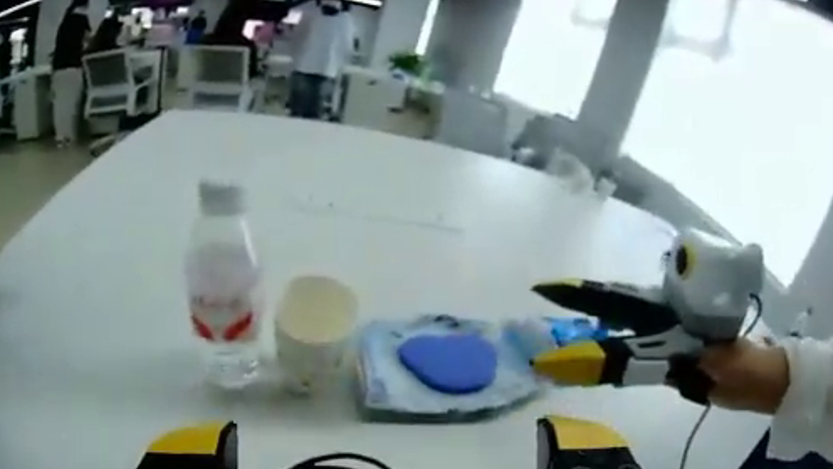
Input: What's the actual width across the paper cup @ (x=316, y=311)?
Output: Just about 5.4 centimetres.
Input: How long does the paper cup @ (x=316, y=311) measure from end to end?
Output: It comes to about 9.7 centimetres.
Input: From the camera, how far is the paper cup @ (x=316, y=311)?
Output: 26.6 centimetres or so.
